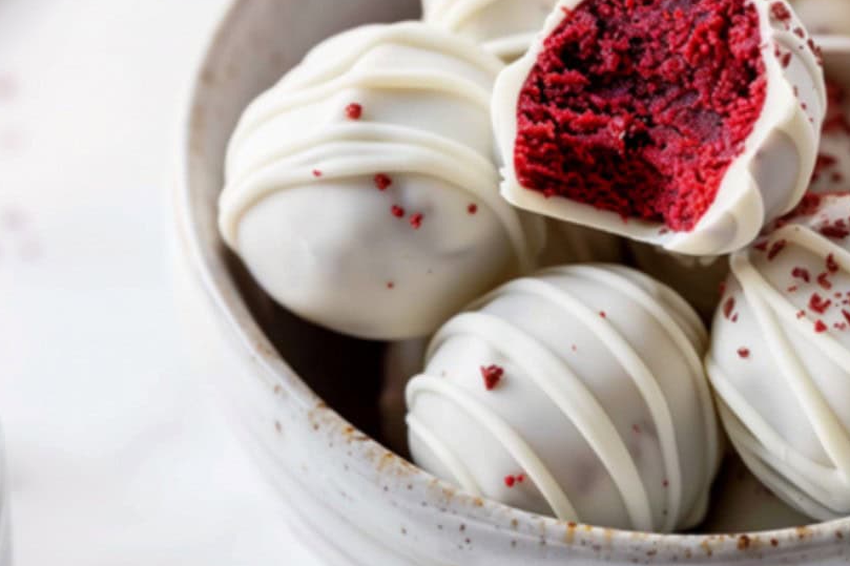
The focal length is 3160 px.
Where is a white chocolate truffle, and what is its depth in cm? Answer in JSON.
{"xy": [665, 103], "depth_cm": 31.2}
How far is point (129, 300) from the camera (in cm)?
39.5
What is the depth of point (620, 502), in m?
0.302
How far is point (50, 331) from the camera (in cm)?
39.2
